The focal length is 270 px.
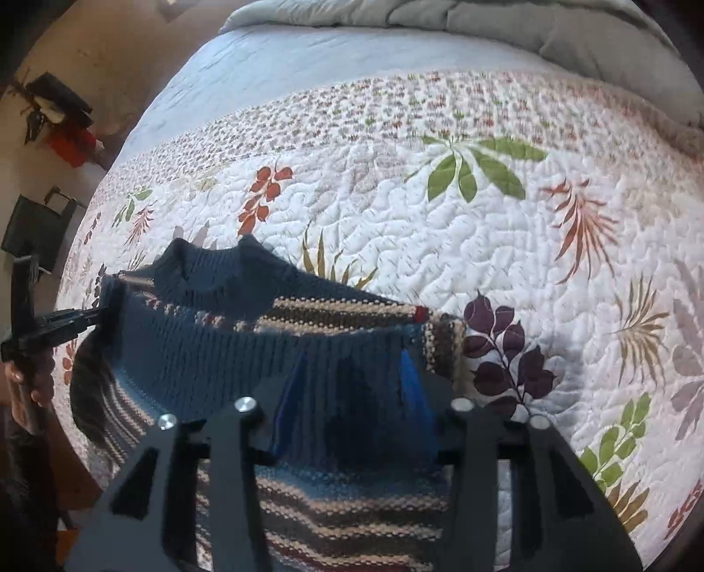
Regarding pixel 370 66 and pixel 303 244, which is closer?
pixel 303 244

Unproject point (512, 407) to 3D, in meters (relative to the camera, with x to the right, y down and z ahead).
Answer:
(0.093, 0.070, 0.130)

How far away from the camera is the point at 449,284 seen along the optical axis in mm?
167

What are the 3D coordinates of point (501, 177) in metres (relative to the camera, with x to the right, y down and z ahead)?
(0.115, -0.088, 0.176)

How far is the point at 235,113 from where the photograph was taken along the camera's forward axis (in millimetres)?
363

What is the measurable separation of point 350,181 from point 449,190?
0.08m

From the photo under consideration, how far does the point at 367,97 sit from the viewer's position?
26.2cm

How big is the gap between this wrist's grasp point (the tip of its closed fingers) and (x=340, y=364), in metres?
0.02

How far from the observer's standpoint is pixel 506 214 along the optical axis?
167 mm

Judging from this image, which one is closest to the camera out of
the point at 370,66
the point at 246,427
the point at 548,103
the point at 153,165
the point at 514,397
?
the point at 246,427

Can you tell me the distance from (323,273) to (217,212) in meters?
0.16

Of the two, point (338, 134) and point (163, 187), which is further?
point (163, 187)

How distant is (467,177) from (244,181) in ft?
0.76

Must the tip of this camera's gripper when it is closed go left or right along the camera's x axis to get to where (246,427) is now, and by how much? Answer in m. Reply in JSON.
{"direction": "left", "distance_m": 0.034}

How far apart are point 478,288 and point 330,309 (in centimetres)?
9.6

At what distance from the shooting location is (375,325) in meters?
0.16

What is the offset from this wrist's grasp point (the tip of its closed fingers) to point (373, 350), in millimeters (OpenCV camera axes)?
(9, -3, 18)

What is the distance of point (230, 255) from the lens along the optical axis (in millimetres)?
218

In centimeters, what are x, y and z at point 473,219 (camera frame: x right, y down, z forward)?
(8.4, -5.0, 17.4)

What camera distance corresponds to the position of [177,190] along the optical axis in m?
0.32

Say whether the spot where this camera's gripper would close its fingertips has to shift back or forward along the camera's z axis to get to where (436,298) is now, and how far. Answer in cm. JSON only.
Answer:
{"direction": "forward", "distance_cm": 3.9}

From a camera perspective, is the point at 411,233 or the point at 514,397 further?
the point at 411,233

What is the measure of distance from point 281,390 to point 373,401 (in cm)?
6.3

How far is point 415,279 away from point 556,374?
0.373 feet

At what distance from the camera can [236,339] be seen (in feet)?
0.59

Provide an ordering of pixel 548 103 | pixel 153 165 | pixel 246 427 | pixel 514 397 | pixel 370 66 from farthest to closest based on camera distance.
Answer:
pixel 153 165
pixel 370 66
pixel 548 103
pixel 514 397
pixel 246 427

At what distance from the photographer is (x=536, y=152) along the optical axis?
0.555ft
